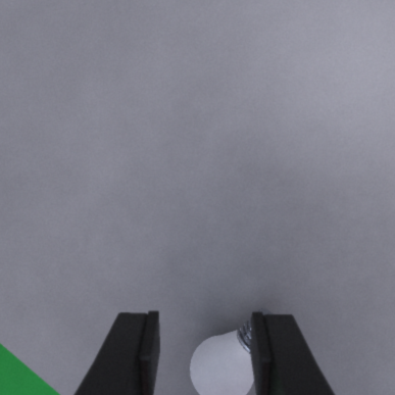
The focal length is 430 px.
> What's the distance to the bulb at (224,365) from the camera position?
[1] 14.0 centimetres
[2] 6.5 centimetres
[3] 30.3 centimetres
1
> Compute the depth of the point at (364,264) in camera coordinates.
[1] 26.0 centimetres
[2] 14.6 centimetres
2
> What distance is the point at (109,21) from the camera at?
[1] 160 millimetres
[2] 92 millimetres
1
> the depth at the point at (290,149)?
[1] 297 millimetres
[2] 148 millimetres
2
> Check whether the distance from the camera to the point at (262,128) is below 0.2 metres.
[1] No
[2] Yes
2
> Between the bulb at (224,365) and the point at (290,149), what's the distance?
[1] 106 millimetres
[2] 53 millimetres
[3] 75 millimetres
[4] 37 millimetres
3
